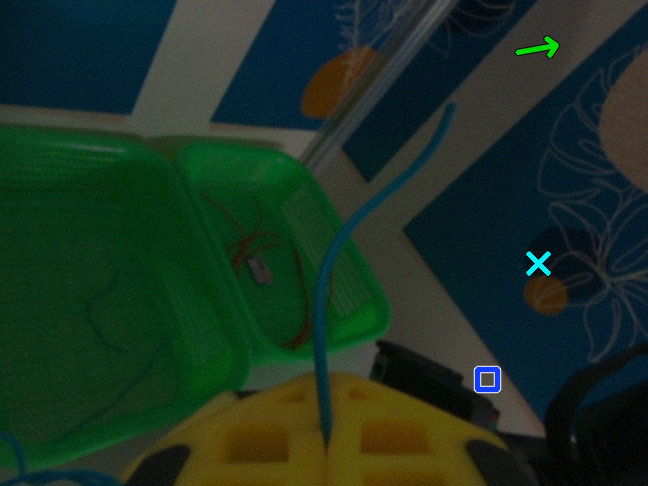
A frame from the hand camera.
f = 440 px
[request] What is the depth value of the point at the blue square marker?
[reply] 29.3 in
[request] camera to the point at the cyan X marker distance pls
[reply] 26.4 in
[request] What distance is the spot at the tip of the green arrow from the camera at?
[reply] 24.2 in
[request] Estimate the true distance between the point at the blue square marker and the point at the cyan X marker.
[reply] 8.5 in
